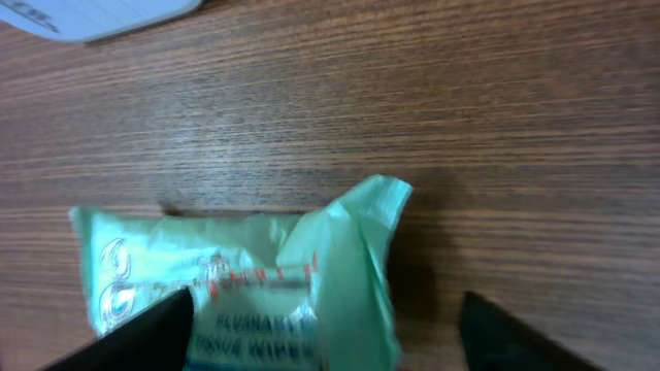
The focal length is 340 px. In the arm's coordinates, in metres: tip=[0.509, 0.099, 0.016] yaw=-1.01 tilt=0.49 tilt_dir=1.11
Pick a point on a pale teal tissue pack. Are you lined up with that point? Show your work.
Pale teal tissue pack: pixel (281, 272)
Where the gripper would land: (325, 307)
Error right in the picture: about -0.011 m
Error up in the picture: about 0.011 m
Picture right, in the arm's axes = (cos(yaw), sin(yaw)) = (cos(-1.01), sin(-1.01)) = (0.532, -0.847)
Picture up, in the arm's axes = (-sin(yaw), cos(yaw)) = (0.847, 0.532)
Move = error right * picture right + error up * picture up = -0.011 * (0.532, -0.847) + 0.011 * (0.847, 0.532) = (0.003, 0.015) m
New position = tip + move = (0.509, 0.099) + (0.003, 0.015) = (0.512, 0.114) m
Distance to move = sqrt(0.003^2 + 0.015^2) = 0.015 m
Lined up (within 0.02 m)? 0.015 < 0.02, so yes
